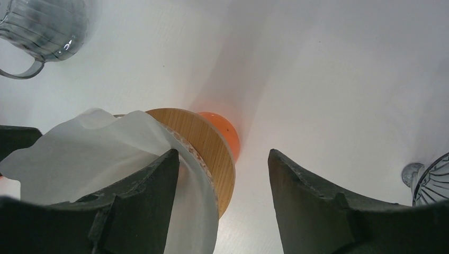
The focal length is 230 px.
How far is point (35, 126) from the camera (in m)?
0.340
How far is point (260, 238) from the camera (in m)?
0.309
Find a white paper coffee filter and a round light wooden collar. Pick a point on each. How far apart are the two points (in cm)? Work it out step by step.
White paper coffee filter: at (98, 147), depth ≈ 12.5 cm
Round light wooden collar: at (190, 125), depth ≈ 16.5 cm
Gap across the image ≈ 4.6 cm
Depth gap = 16.5 − 12.5 = 4.0 cm
Total distance = √(gap across the image² + depth gap²) = √(4.6² + 4.0²) = 6.1 cm
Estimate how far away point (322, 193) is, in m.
0.078
